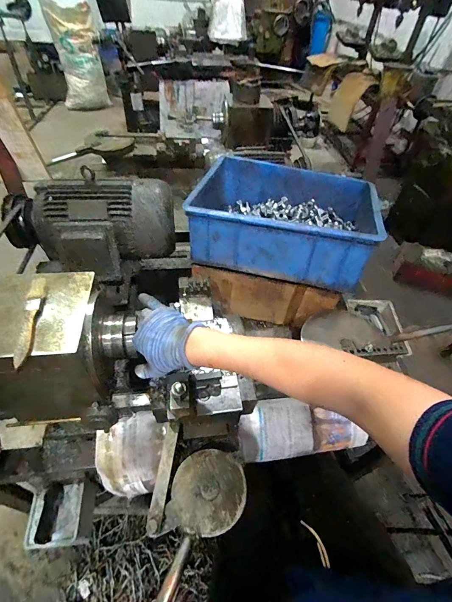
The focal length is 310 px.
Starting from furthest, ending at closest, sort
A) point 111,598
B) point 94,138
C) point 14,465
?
point 94,138 > point 111,598 > point 14,465

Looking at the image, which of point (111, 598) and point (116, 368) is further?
point (111, 598)

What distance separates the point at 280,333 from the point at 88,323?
14.60 inches

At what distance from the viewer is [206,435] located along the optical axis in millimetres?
475

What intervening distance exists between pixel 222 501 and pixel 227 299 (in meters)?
0.47

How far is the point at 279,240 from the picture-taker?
62.3 cm

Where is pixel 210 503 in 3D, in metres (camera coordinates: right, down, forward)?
(-0.021, 0.268, 0.405)

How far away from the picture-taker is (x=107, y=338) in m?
0.47

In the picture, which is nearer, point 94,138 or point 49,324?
point 49,324

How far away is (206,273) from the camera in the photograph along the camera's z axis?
732 mm

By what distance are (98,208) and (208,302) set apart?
0.32 m

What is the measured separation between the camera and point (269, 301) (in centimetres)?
76.4

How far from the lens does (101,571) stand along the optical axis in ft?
3.16

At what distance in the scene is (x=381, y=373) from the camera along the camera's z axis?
308 millimetres

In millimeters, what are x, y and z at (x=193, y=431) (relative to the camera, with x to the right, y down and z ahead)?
(-49, 202, 472)

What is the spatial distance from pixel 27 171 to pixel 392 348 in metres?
1.02

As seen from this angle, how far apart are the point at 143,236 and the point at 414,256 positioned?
206.7 cm

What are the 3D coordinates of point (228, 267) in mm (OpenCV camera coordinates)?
(6, -77, 706)

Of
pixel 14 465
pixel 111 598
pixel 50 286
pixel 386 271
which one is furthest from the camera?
pixel 386 271

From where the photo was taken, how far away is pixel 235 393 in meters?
0.48

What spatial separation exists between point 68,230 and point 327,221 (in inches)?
23.31

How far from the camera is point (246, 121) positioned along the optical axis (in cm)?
116.8

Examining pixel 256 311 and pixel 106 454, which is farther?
pixel 256 311
